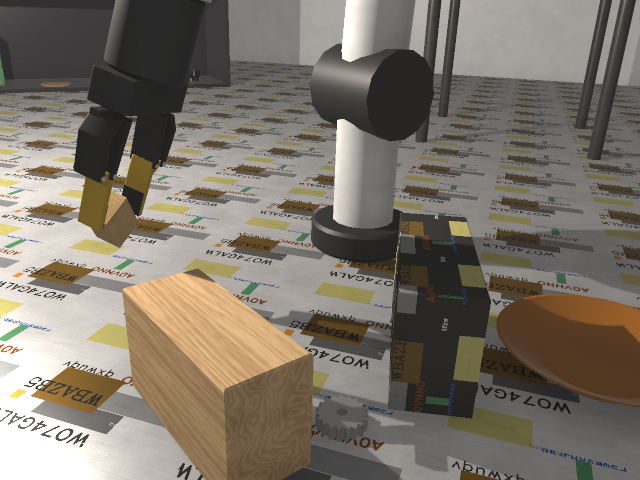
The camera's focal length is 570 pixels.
Input: If I'm looking through this camera, how far away is the box at (x=436, y=317)? No need to be exact. Answer in a sentence.
Output: The range from the camera to the box at (x=436, y=317) is 16 inches.
Input: If I'm looking through this camera, how far away is the surface at (x=50, y=217)? No need to be exact. Answer in a sentence.
Output: The range from the camera to the surface at (x=50, y=217) is 32 inches.
Input: If I'm looking through this camera, how far away is the block at (x=220, y=378)? No need to be exact. Answer in a sentence.
Output: The range from the camera to the block at (x=220, y=378) is 13 inches.
Input: If I'm looking through this camera, how far away is the surface at (x=178, y=295)? No need to be exact. Answer in a sentence.
Output: The range from the camera to the surface at (x=178, y=295) is 16 inches.
Input: If I'm looking through this camera, how far away is the surface at (x=623, y=149)? No need to be exact. Answer in a sentence.
Output: The range from the camera to the surface at (x=623, y=149) is 53 inches.
